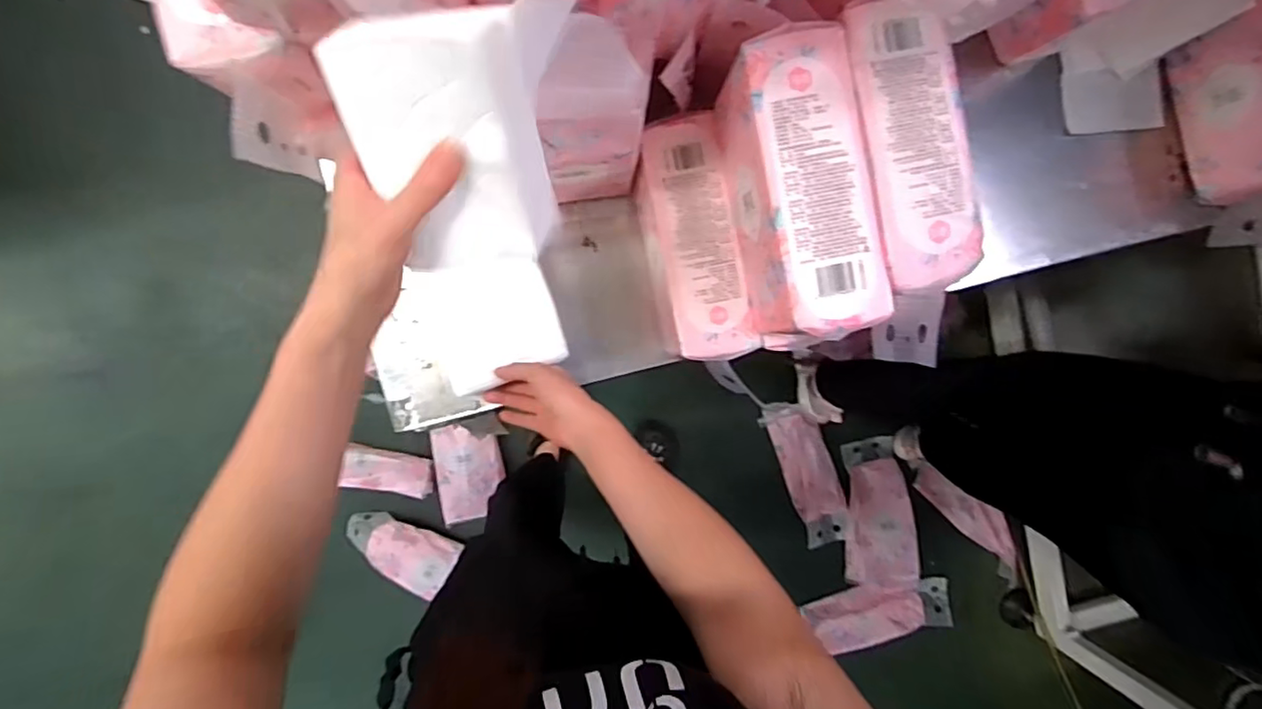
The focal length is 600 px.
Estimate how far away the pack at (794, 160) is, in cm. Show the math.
Opposite edges: (774, 29), (830, 338)
Physical size ≈ 28.9 cm
Size in the image = √((830 − 774)² + (338 − 29)²) = 314 px
Distance from the camera = focal length × physical size ÷ size in the image = 600 × 28.9 ÷ 314 = 55.2 cm
